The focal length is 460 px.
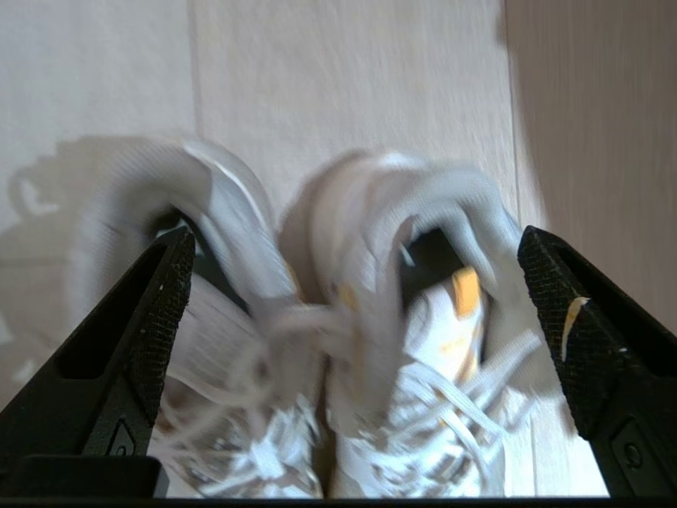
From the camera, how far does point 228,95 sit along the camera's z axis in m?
0.279

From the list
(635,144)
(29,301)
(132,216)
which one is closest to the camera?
(132,216)

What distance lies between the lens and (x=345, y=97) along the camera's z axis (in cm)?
29.6

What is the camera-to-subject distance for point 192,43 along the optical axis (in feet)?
0.899

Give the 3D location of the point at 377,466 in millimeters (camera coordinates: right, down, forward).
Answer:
(17, 93, 200)

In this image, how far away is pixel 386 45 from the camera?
0.302 m

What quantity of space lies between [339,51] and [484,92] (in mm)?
106

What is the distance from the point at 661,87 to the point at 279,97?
0.296m

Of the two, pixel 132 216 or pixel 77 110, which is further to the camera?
pixel 77 110

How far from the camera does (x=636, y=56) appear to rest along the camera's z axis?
0.352 m

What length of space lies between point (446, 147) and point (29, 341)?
0.287 m

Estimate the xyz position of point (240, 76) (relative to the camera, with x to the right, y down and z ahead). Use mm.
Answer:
(-60, -110, 281)

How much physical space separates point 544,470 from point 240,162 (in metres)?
0.304

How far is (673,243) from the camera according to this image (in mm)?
363

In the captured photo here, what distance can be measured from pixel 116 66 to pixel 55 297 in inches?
5.55

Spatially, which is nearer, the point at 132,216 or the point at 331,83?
the point at 132,216

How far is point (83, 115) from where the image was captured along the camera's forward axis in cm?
26.1

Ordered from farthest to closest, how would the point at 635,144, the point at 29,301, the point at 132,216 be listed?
the point at 635,144, the point at 29,301, the point at 132,216

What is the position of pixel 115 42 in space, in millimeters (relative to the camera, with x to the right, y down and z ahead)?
(-132, -125, 264)

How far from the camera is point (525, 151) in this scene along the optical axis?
1.079 ft

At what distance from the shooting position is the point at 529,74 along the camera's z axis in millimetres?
329

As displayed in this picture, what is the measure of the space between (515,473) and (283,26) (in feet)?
1.127
